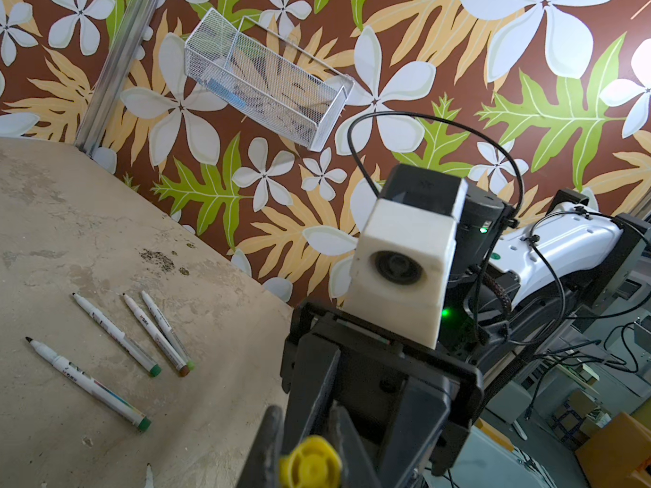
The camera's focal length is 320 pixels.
Which one is less deep in the scene, pixel <503, 113> or pixel <408, 457>? Reply in plain English. Answer: Depth-wise, of pixel <503, 113> and pixel <408, 457>, the nearer is pixel <408, 457>.
400 millimetres: is pixel <604, 32> farther than that from the camera? Answer: yep
Pixel <225, 71> is how far from the camera? A rough figure will do. Reply in plain English. Answer: Measured from the camera, pixel <225, 71> is 557 millimetres away.
Pixel <116, 166> closer than 1500 millimetres to the lens? Answer: yep
Report the depth value at pixel <192, 442>. A rough figure will do. Reply in plain English. Answer: The scene depth at pixel <192, 442> is 301 millimetres.
